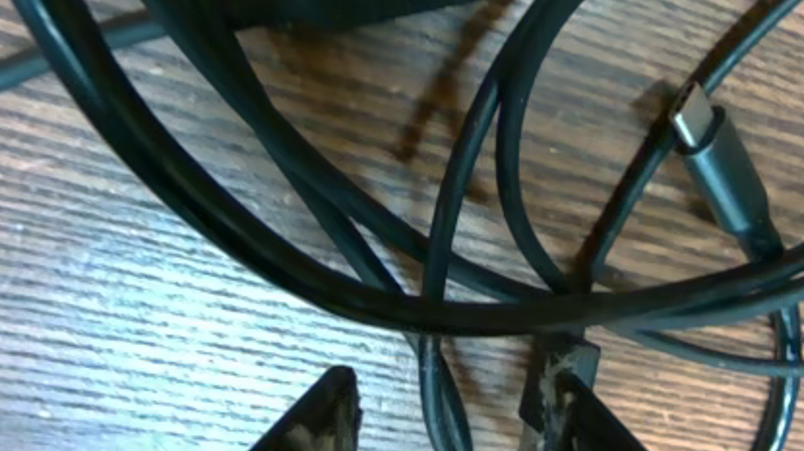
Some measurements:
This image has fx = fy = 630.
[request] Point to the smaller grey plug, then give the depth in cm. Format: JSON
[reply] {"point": [719, 169], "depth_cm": 10.4}
